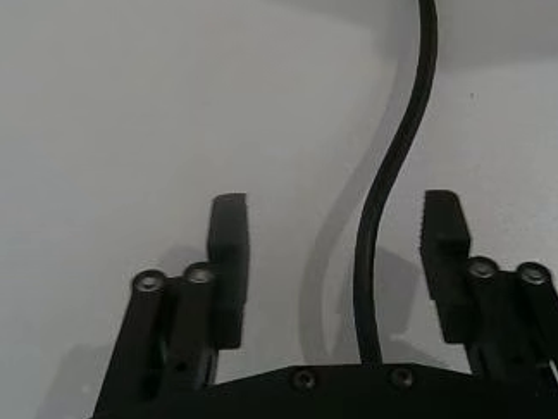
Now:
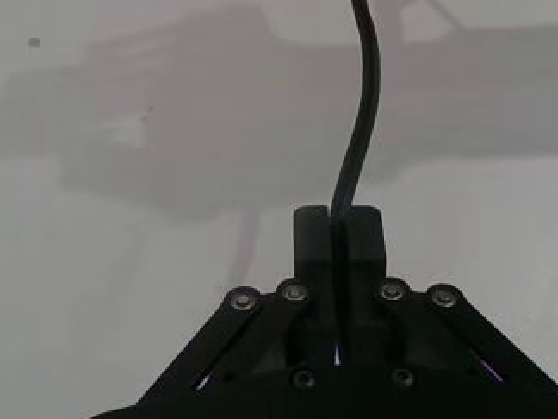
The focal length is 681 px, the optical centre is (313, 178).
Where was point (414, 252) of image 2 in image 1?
[540, 137]
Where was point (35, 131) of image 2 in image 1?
out of view
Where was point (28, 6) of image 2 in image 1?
out of view
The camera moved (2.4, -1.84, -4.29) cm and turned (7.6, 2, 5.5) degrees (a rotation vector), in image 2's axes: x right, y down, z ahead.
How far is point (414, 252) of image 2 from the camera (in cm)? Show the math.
Match in image 1: (540, 137)
Lens distortion: small
Corrected for the turn = (540, 137) rotated by (-7.6, -2, -5.5) degrees = (513, 207)
Shift in x = 513 - 414 = 99 px
Pixels from centre = 513 - 313 = 200 px
Depth = (focal length · move right - pixels from centre · move ahead) / shift = (681 · 2.4 - 200 · (-4.29)) / 99 = (1634.4 - (-858)) / 99 = 2492.4 / 99 = 25.2 cm
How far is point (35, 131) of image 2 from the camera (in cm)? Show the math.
Match in image 1: out of view, so can't triangulate
Depth by eye ≈ 28.6 cm
